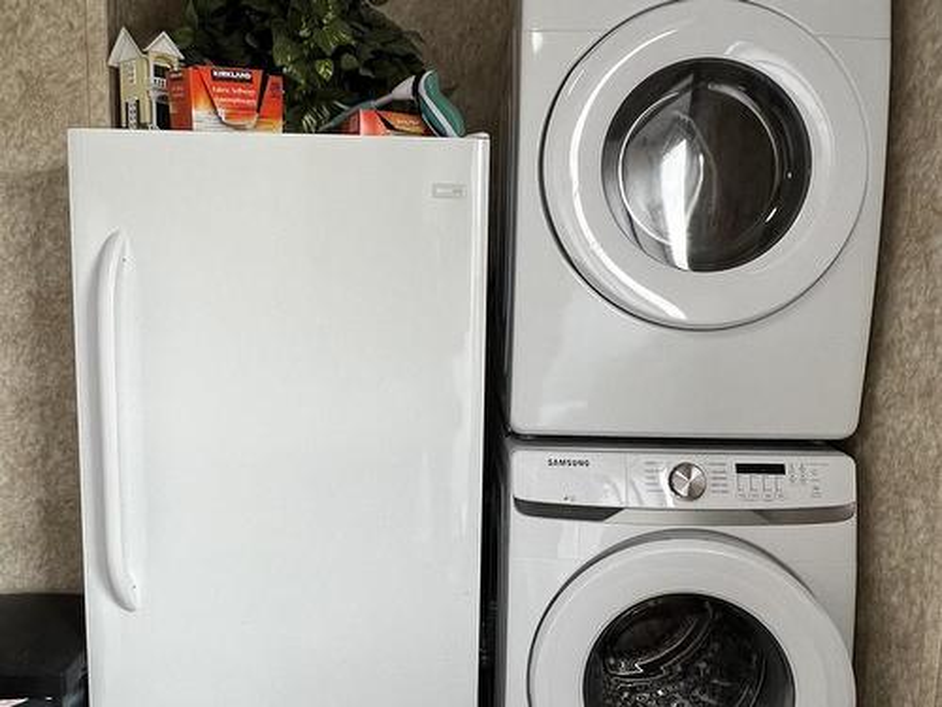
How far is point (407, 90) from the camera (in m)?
1.235
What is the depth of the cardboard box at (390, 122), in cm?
122.4
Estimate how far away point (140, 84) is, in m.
1.269
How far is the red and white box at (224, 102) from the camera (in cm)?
117.9
